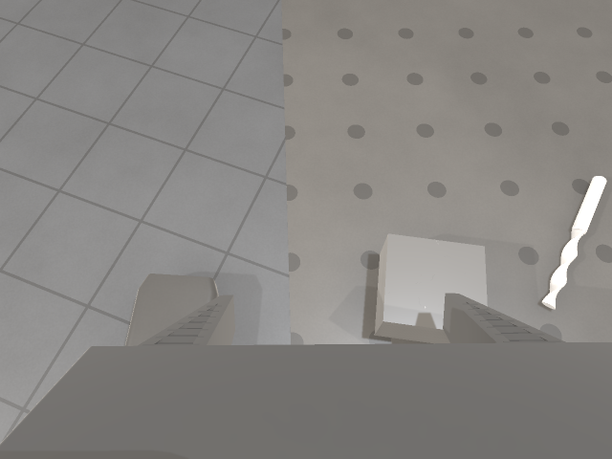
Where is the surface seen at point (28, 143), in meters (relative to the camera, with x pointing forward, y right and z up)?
(0.214, -0.126, 0.039)

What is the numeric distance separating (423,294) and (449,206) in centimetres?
5.5

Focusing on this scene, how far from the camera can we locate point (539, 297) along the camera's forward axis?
187mm

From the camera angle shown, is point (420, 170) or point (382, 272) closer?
point (382, 272)

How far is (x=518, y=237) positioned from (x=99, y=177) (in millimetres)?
182

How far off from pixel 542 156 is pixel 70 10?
0.834 ft

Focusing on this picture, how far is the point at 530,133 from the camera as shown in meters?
0.225

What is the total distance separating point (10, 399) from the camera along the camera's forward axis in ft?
0.539

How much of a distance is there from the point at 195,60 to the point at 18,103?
8.6 cm

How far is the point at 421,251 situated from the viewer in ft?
0.571

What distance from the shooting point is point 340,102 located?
0.230 m

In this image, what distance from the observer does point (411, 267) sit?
171 millimetres

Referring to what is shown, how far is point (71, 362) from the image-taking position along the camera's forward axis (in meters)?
0.170

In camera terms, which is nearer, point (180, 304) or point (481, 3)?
point (180, 304)

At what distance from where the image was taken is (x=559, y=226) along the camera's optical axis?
0.202 m

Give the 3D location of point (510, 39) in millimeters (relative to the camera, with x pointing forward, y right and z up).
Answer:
(254, 110, 102)

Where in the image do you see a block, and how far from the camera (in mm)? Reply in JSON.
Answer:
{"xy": [425, 285], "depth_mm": 168}
